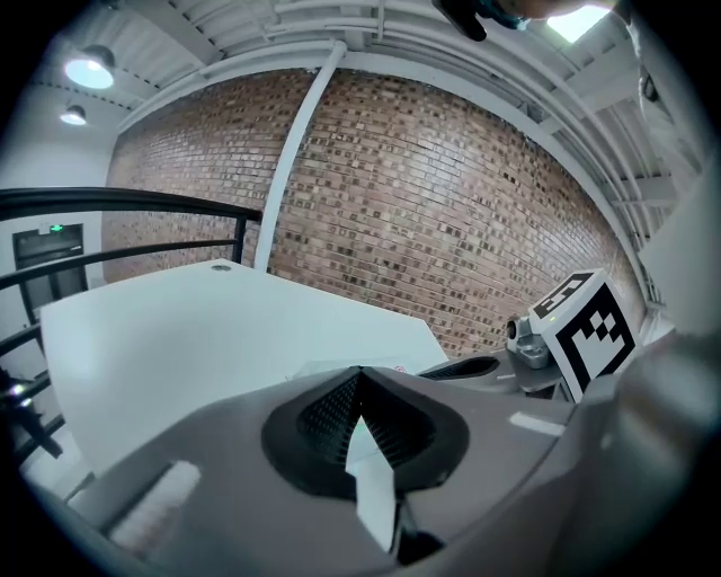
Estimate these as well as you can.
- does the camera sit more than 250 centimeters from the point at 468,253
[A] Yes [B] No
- [B]
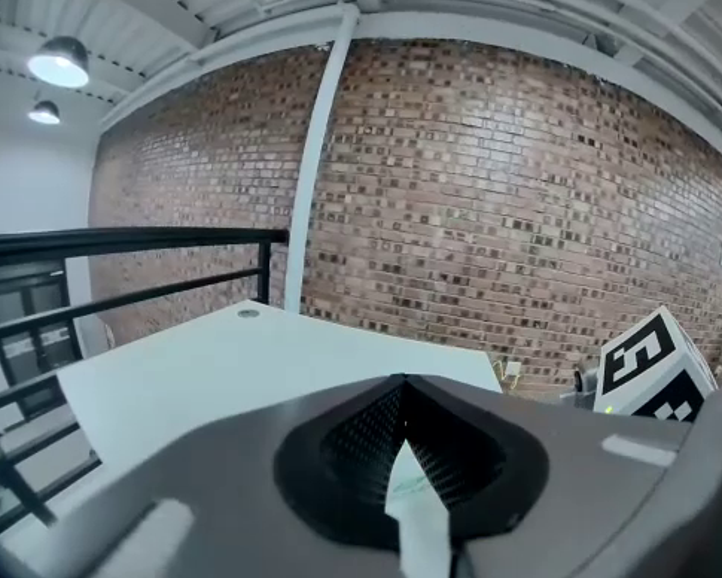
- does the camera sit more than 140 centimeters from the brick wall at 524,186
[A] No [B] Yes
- [A]
